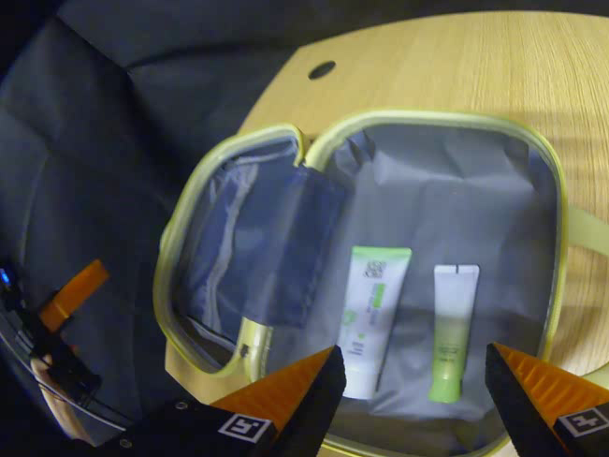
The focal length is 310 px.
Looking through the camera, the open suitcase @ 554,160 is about 138 mm away.
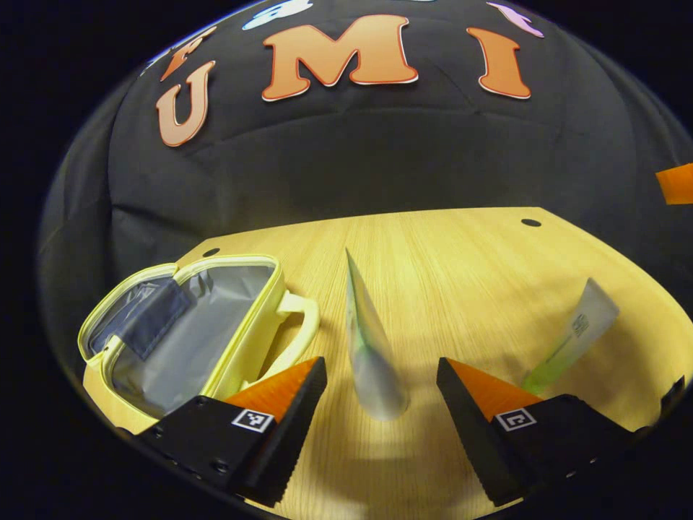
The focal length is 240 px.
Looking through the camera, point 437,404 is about 148 mm away.
